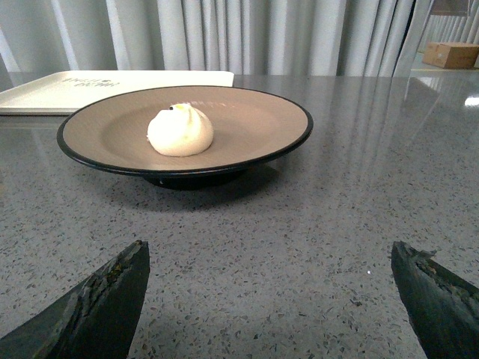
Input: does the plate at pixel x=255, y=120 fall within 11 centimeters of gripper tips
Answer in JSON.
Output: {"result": false}
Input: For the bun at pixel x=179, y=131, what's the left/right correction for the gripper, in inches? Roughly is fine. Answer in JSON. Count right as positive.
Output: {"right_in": -2}
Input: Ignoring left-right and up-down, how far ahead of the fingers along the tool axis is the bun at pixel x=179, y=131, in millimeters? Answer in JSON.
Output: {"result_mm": 158}
